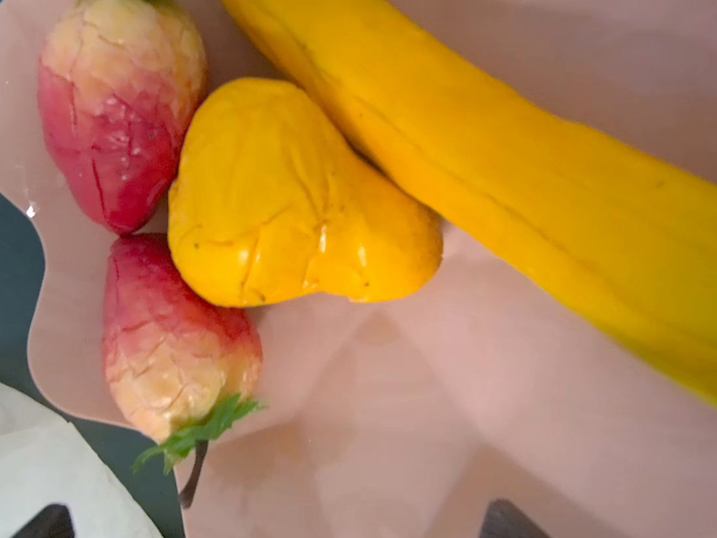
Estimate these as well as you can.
### Along the viewing direction, how far away is the spot at pixel 401,491? Use inches. Format: JSON
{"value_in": 6}

### Guess how far the spot at pixel 93,133 is from the lens. Use inches. Format: JSON
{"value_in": 4}

### distance from camera to the spot at pixel 327,379? Use inches. Format: JSON
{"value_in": 7}

### What's the distance to the spot at pixel 333,280 from the camera position? Use inches. Format: JSON
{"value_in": 5}

